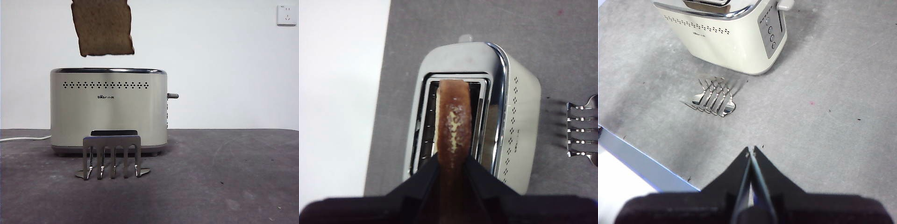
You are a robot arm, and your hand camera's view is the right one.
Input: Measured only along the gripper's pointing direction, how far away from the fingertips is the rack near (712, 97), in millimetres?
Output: 372 millimetres
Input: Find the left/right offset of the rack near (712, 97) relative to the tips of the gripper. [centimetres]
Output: Left by 9.2 centimetres
